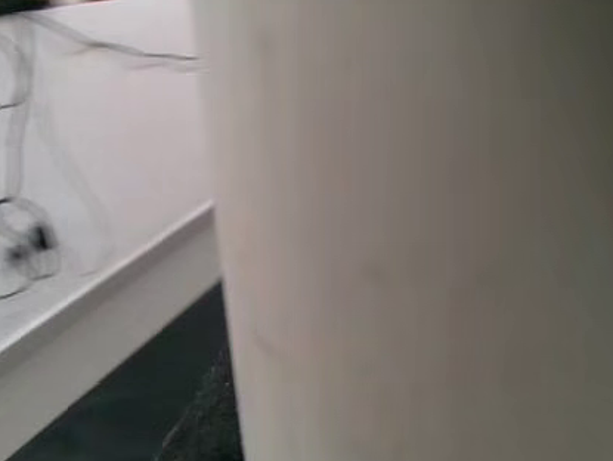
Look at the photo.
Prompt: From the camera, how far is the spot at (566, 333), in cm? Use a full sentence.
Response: The spot at (566, 333) appears at a camera distance of 4.4 centimeters.

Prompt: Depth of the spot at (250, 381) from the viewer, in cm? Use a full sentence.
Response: Seen from the camera, the spot at (250, 381) lies at a depth of 6.0 centimeters.

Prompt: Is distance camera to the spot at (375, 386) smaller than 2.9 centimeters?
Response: Nope.

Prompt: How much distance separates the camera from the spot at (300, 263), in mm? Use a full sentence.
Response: From where the picture was taken, the spot at (300, 263) is about 50 millimeters away.

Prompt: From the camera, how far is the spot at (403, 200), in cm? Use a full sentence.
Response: The estimated depth of the spot at (403, 200) from the camera is 4.3 centimeters.

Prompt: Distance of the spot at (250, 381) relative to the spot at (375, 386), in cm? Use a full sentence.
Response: distance from the spot at (375, 386) to the spot at (250, 381) is roughly 1.5 centimeters

